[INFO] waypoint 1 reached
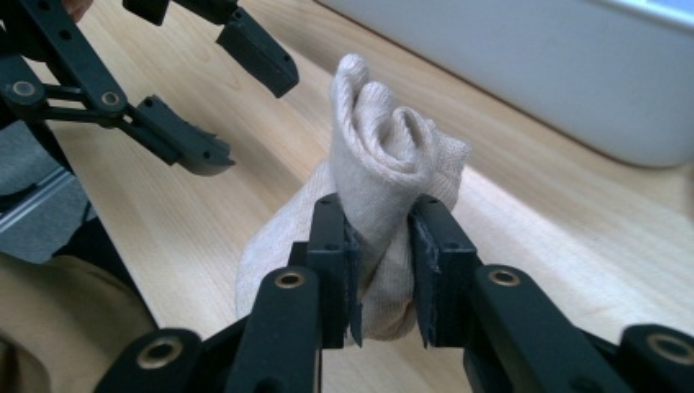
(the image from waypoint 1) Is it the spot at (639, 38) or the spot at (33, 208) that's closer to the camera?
Should be the spot at (639, 38).
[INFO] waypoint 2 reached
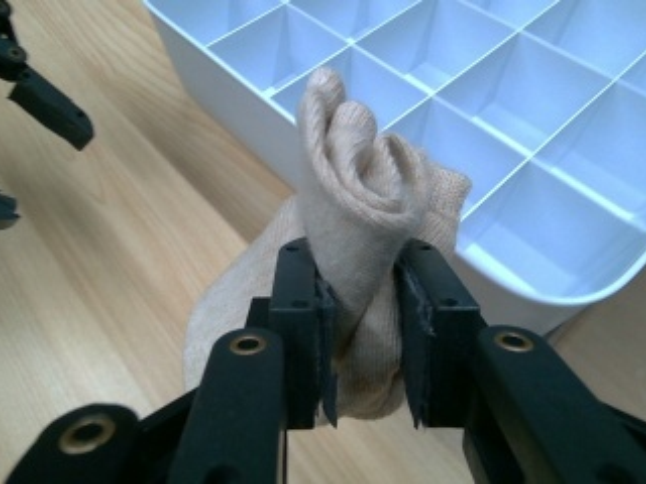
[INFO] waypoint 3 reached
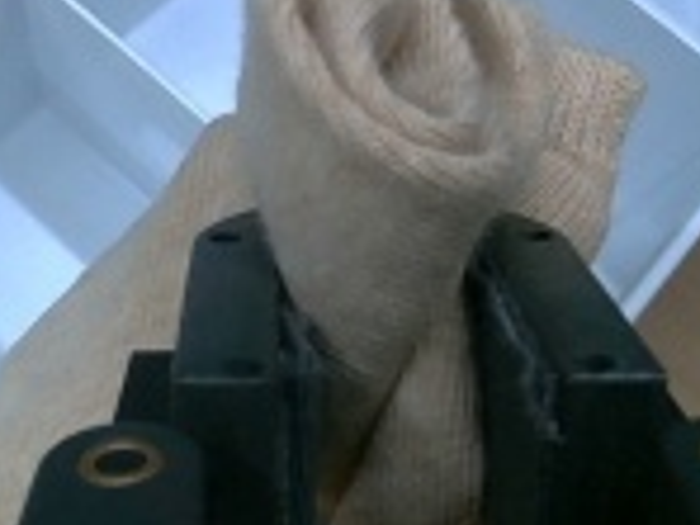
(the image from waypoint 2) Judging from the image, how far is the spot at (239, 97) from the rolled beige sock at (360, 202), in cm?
About 18.3 centimetres.
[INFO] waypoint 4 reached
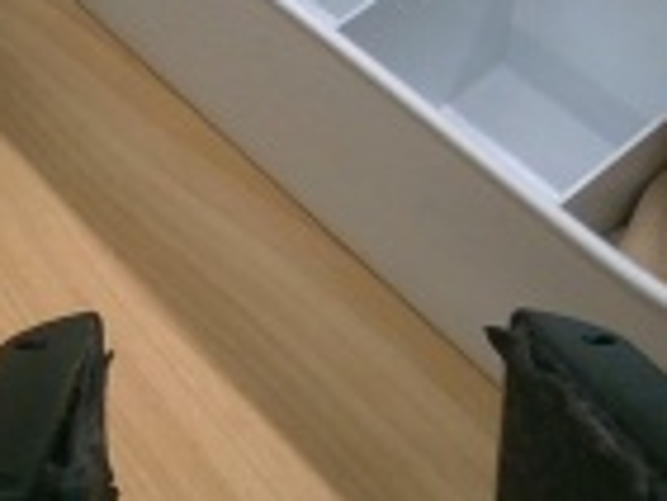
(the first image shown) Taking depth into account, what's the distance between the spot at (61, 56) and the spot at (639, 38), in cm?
My estimate is 19.5 centimetres.
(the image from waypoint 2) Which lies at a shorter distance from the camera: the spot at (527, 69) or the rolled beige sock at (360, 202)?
It's the rolled beige sock at (360, 202).
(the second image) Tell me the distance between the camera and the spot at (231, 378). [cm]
It's 5.8 centimetres away.
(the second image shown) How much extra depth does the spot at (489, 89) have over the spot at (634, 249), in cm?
10.5 centimetres.
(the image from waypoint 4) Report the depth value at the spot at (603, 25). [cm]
The camera is 25.4 centimetres from the spot at (603, 25).
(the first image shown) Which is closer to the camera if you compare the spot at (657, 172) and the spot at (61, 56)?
The spot at (61, 56).
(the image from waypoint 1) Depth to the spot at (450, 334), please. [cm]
Estimated at 7.4 centimetres.
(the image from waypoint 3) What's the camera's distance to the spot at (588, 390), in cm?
7.2 centimetres.
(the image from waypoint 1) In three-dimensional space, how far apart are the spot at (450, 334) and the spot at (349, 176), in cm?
Close to 4.0 centimetres.
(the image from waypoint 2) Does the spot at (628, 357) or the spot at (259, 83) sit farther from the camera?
The spot at (259, 83), it's more distant.
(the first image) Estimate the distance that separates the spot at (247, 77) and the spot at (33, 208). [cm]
145.6 centimetres or so.
